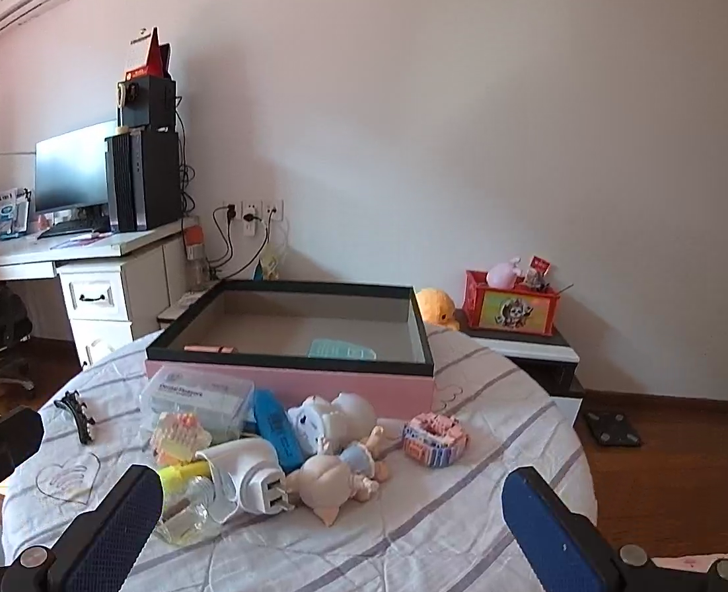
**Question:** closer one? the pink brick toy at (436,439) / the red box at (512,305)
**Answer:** The pink brick toy.

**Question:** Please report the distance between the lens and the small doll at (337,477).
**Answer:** 25.2 centimeters.

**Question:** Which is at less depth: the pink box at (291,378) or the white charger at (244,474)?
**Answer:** The white charger.

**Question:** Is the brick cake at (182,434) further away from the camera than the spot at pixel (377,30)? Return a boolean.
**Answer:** False

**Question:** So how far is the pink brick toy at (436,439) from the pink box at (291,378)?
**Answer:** 14.0 centimeters.

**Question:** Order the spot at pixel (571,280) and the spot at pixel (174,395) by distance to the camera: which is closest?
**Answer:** The spot at pixel (174,395).

